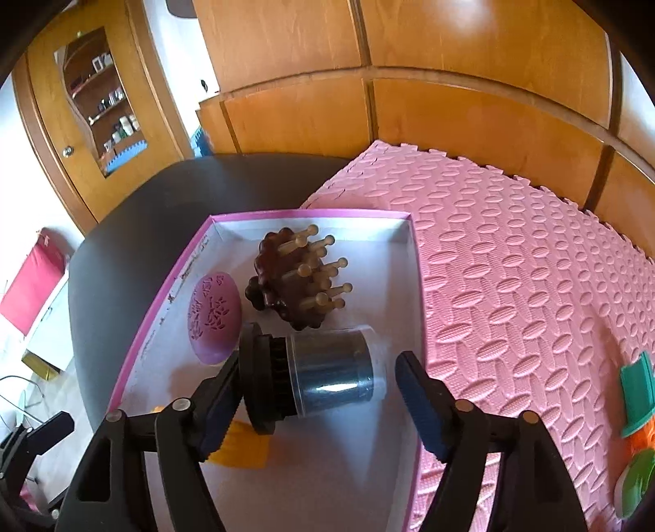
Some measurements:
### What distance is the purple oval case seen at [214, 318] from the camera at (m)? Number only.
0.148

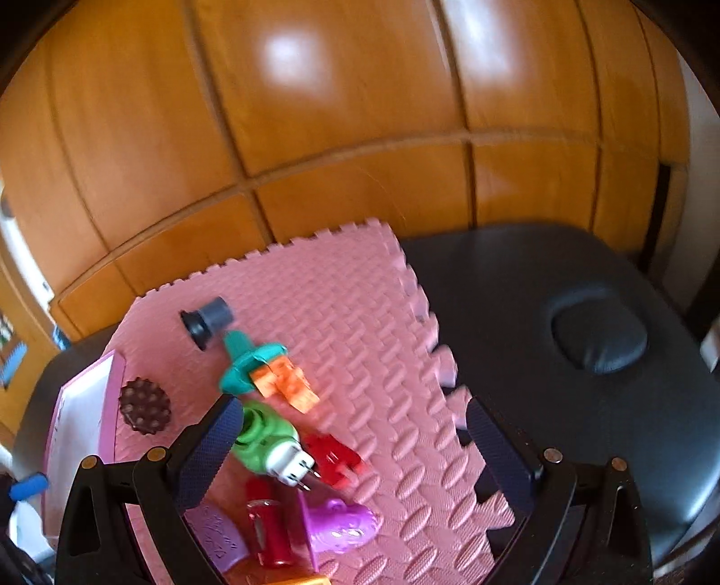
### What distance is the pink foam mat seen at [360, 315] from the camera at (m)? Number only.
0.302

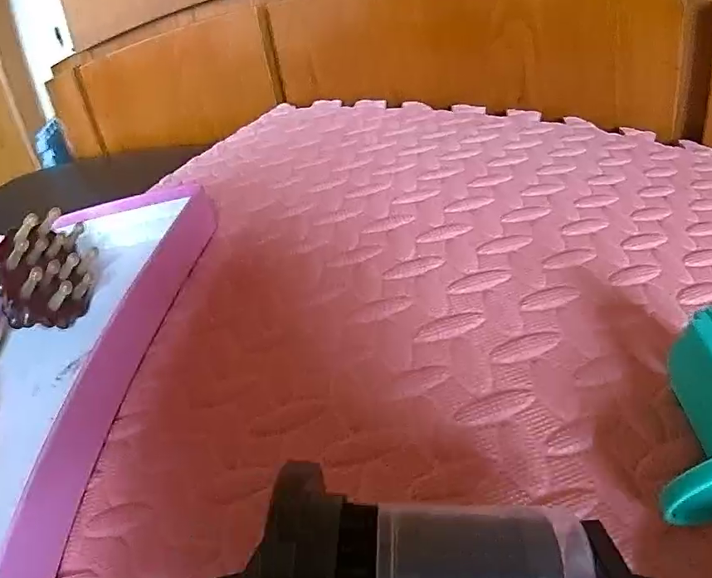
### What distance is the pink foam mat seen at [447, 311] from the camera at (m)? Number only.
0.205

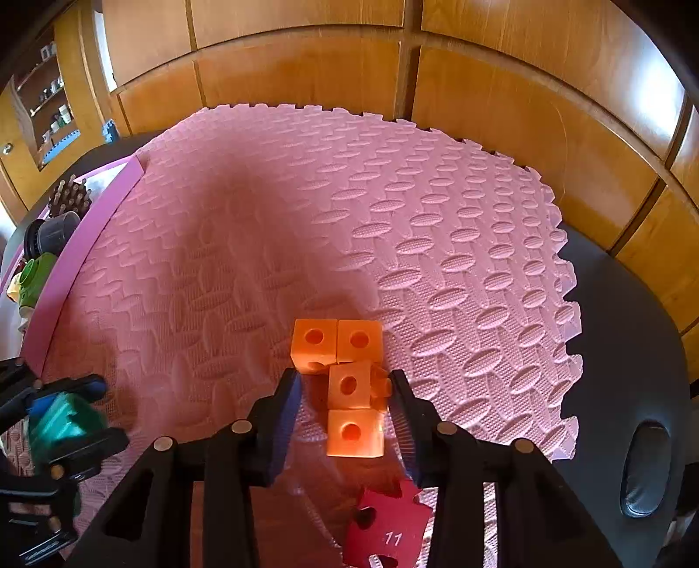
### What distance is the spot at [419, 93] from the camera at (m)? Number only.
0.251

